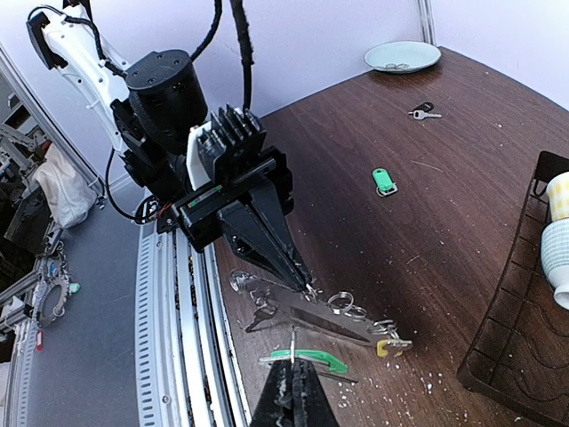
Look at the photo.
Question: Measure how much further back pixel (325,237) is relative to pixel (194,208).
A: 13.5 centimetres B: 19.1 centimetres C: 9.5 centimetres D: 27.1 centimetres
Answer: B

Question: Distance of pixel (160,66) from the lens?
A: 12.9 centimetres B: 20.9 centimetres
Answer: B

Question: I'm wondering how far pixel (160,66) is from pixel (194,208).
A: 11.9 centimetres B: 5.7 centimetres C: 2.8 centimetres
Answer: A

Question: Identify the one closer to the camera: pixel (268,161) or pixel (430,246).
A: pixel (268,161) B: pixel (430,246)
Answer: A

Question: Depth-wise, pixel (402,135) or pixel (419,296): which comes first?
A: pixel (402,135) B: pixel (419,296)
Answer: B

